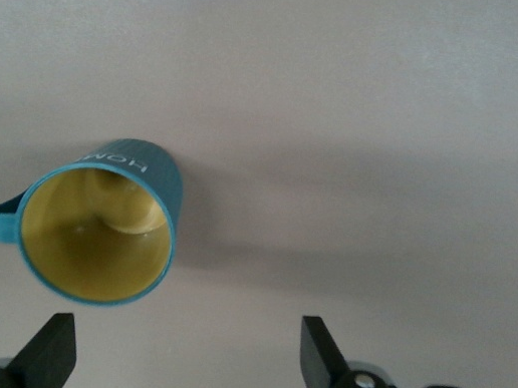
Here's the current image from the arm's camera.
Which word wrongly describes where the cup is relative to the handle, right or left?
Answer:
left
Which half of the photo should I crop off to remove the handle, right or left?
Answer:
left
